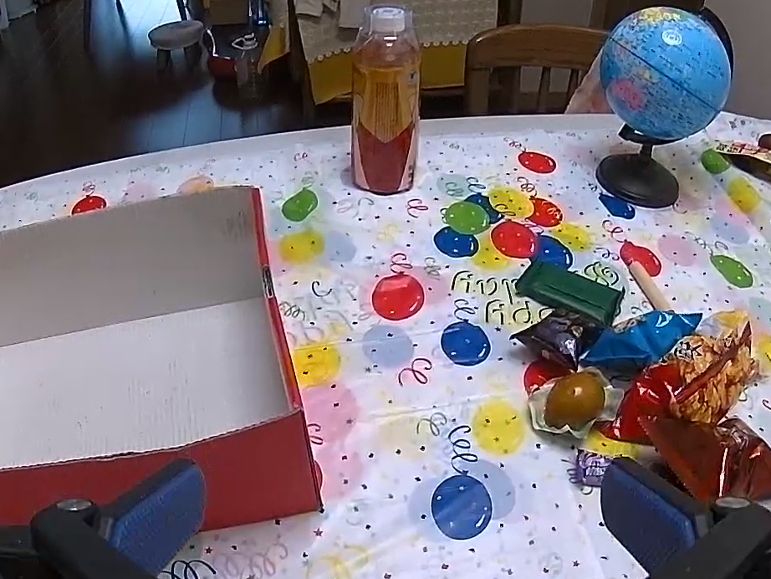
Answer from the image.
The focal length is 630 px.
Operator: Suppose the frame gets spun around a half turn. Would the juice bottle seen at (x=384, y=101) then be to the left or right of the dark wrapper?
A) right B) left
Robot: A
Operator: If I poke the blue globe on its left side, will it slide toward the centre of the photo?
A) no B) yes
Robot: A
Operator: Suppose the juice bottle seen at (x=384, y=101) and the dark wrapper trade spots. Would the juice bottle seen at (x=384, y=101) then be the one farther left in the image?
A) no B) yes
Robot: A
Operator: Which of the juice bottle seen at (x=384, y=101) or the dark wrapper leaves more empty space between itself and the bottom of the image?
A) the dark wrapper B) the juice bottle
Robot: B
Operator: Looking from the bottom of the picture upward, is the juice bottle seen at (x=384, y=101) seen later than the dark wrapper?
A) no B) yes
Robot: B
